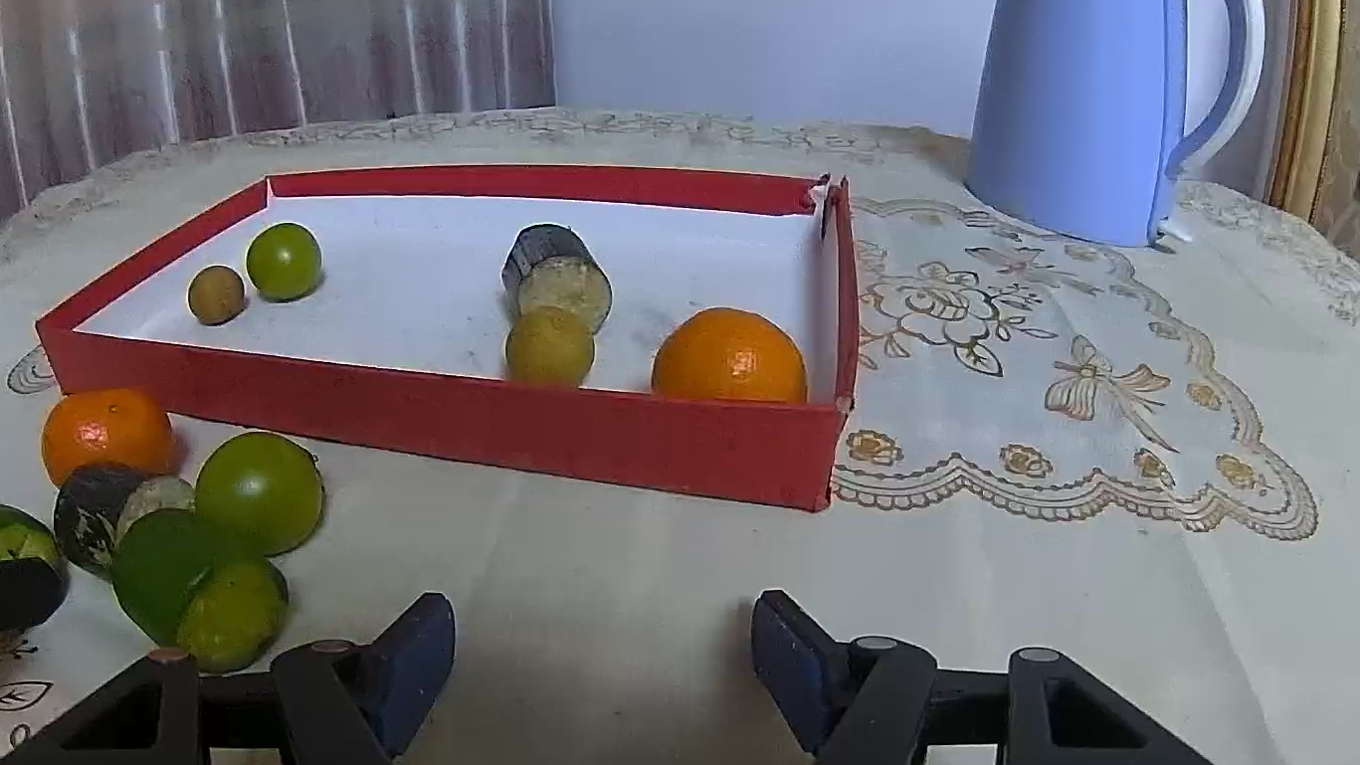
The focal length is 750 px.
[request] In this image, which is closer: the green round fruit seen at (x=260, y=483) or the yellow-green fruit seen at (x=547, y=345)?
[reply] The green round fruit
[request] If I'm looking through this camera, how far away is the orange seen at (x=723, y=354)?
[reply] 19.5 cm
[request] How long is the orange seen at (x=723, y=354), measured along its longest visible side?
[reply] 4.0 cm
